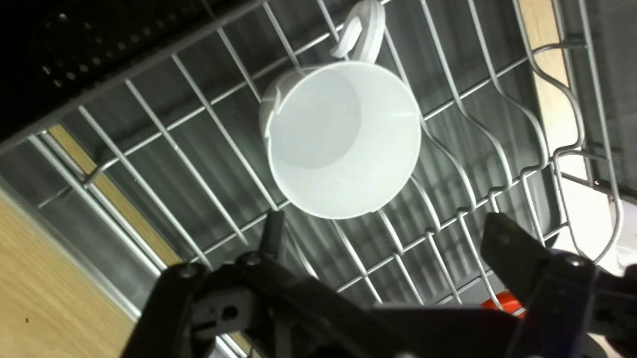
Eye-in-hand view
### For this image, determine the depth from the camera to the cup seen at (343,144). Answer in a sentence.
The distance from the camera to the cup seen at (343,144) is 248 millimeters.

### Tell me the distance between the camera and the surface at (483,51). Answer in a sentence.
The distance between the lens and the surface at (483,51) is 263 millimeters.

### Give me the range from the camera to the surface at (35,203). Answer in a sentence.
From where the picture was taken, the surface at (35,203) is about 164 millimeters away.

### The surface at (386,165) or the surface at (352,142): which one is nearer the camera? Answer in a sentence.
Measured from the camera, the closer of the surface at (386,165) and the surface at (352,142) is the surface at (386,165).

